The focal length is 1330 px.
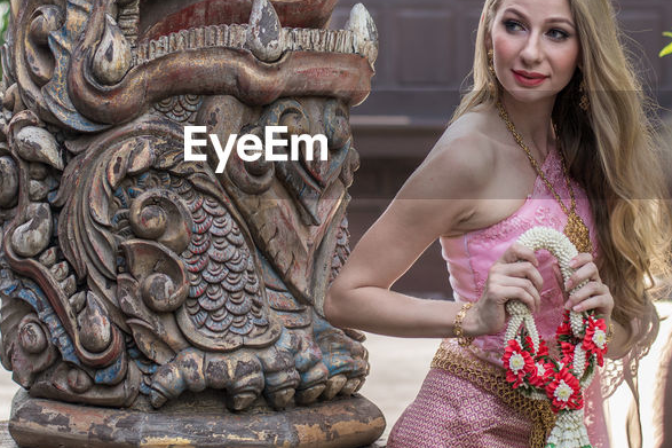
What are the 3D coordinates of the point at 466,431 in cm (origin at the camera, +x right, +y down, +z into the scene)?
(22, 35, 225)

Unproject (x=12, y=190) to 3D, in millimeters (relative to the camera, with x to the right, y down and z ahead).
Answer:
(-581, -60, 2402)

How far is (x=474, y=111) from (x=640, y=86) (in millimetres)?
334

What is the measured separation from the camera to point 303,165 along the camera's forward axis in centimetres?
235

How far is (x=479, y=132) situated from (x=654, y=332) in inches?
20.1

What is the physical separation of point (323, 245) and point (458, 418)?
0.40 meters

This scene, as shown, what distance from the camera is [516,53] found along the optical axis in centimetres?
222

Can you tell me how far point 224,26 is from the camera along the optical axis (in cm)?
228

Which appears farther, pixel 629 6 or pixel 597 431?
pixel 629 6

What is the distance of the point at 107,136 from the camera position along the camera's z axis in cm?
228

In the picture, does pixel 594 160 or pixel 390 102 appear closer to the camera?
pixel 594 160

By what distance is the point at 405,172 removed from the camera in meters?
8.67

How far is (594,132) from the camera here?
7.72 ft

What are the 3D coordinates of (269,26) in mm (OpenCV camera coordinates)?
(-114, -338, 2271)

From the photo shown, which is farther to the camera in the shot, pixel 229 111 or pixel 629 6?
pixel 629 6

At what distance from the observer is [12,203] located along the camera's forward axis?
95.5 inches

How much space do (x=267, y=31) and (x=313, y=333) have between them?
54 cm

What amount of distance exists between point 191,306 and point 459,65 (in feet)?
21.5

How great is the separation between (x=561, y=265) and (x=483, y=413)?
302mm

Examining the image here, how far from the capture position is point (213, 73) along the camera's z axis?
7.42 feet

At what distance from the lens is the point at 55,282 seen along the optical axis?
2.31m
